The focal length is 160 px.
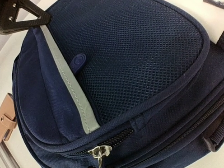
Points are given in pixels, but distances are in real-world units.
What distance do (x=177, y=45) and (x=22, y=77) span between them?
0.147 metres

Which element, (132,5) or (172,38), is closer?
(172,38)

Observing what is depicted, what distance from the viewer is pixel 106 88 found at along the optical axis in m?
0.101

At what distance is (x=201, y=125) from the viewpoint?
0.091 meters

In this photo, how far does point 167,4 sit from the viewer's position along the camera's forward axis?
12.1cm

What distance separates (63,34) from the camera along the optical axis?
0.166 m

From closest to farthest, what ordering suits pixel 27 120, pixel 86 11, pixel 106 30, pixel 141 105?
1. pixel 141 105
2. pixel 27 120
3. pixel 106 30
4. pixel 86 11

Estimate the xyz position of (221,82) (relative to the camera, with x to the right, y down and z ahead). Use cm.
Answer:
(7.3, -0.2, 8.6)

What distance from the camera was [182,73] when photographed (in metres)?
0.086

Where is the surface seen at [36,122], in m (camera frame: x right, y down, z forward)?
(-0.057, 0.029, 0.106)

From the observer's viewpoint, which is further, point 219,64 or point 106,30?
point 106,30

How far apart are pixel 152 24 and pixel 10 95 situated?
1.191 ft

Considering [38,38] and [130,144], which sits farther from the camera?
[38,38]

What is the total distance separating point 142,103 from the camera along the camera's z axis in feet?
0.275

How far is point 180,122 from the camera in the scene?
8.8 centimetres

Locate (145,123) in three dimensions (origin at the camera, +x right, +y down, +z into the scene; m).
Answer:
(0.020, 0.022, 0.085)

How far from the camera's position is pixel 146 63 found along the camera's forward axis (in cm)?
10.0

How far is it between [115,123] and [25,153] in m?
0.290

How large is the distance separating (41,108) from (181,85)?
0.333 ft

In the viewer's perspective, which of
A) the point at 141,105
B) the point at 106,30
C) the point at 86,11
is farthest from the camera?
the point at 86,11

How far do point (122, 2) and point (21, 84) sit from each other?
132 millimetres

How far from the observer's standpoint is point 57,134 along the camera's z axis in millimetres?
95

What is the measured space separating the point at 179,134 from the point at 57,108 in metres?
0.084
